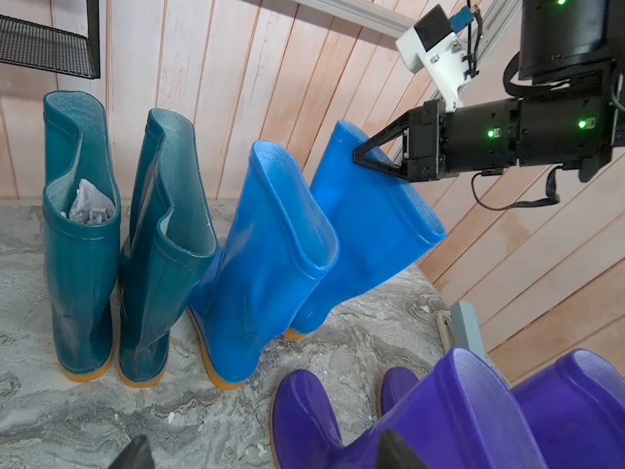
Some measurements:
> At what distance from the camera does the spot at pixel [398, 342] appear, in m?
Close to 0.631 metres.
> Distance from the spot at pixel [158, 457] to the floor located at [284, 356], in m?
Around 0.213 metres.
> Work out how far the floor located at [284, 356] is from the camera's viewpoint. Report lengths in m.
Depth: 0.502 metres.
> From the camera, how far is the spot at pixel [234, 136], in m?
About 0.645 metres.
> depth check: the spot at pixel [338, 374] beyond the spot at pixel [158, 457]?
Yes
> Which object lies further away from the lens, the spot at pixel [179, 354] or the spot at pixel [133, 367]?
Probably the spot at pixel [179, 354].
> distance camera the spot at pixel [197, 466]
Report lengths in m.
Approximately 0.352 metres.
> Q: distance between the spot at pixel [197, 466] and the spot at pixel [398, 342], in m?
The distance is about 0.401 metres.
